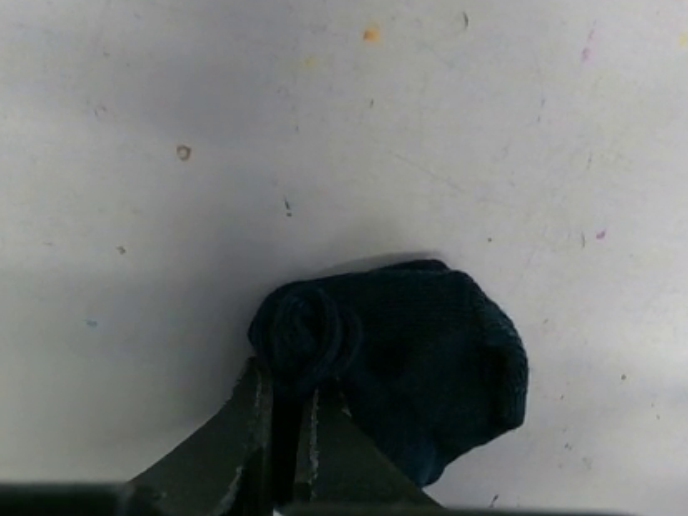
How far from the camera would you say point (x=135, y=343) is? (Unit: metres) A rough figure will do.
roughly 0.14 m
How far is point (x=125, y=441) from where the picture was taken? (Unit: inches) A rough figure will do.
roughly 6 in
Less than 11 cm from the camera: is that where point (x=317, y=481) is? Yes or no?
yes
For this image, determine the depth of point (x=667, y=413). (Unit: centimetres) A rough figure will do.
roughly 25 cm
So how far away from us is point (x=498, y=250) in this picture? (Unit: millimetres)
roughly 174 mm
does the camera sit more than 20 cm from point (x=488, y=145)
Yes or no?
no
